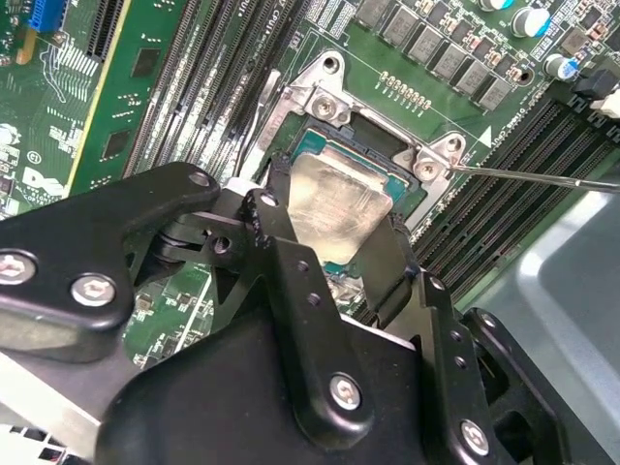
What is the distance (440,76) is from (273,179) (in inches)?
2.66

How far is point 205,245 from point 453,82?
10.1cm

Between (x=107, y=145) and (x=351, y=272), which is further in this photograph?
(x=351, y=272)

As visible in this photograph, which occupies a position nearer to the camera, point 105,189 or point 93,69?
point 105,189

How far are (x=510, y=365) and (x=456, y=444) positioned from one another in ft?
0.146

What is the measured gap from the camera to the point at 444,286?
12.2cm

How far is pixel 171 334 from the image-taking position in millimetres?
200

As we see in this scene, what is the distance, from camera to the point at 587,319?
0.461 feet

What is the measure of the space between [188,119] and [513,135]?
0.122 meters

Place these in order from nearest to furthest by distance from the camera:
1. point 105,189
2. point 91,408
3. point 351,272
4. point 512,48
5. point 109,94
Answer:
1. point 91,408
2. point 105,189
3. point 109,94
4. point 512,48
5. point 351,272

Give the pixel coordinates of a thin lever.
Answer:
[542,178]

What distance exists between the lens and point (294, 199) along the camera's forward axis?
0.145 meters

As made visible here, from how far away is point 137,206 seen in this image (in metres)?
0.083

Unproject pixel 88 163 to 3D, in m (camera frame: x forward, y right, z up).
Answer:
(0.121, -0.069, 0.021)

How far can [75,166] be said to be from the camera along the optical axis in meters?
0.116

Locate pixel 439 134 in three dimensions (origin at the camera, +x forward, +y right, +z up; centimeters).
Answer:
(14.5, 5.0, 3.7)

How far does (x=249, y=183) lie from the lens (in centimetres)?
12.7

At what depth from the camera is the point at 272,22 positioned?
0.409ft
